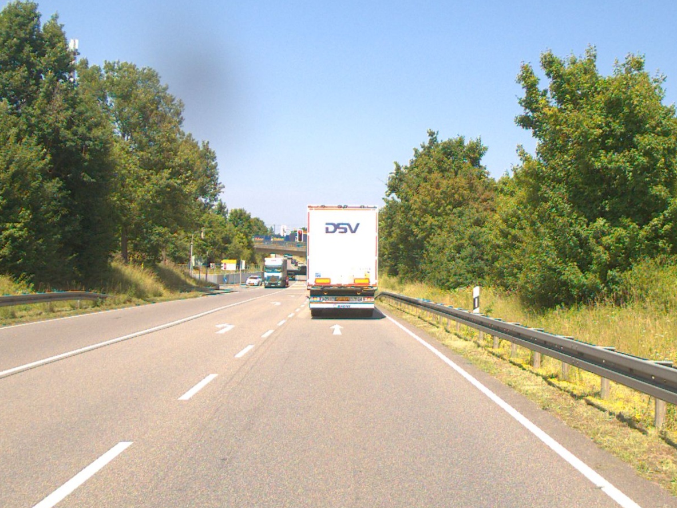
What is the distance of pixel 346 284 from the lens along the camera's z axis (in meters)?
32.9

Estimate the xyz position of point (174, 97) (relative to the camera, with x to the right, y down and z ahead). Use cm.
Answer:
(-1264, -1143, 7185)

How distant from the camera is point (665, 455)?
7.87 metres

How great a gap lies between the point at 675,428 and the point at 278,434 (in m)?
4.09

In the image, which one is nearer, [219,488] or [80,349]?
[219,488]

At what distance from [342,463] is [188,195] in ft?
211

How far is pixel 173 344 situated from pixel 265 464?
42.6ft

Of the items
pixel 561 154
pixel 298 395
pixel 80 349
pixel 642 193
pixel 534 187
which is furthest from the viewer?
pixel 534 187

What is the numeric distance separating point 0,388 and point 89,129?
3529 centimetres

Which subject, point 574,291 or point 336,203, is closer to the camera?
point 574,291

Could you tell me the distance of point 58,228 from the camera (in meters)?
45.6

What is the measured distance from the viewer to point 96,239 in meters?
50.1

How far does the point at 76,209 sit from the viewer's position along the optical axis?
1847 inches

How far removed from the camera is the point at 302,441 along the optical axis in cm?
850

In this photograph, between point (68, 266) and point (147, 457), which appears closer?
point (147, 457)

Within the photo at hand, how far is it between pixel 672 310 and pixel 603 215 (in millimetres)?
8806

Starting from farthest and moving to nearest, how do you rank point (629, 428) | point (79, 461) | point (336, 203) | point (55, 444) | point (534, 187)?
point (336, 203) → point (534, 187) → point (629, 428) → point (55, 444) → point (79, 461)

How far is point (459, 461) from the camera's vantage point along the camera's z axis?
7.68m

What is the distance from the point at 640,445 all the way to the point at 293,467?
3157 mm

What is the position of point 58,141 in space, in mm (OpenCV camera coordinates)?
(-13710, -5240, 45832)

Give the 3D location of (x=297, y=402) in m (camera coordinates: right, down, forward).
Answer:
(-0.49, 1.72, 11.26)

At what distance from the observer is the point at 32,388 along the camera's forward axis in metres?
12.3

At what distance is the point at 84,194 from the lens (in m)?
46.8
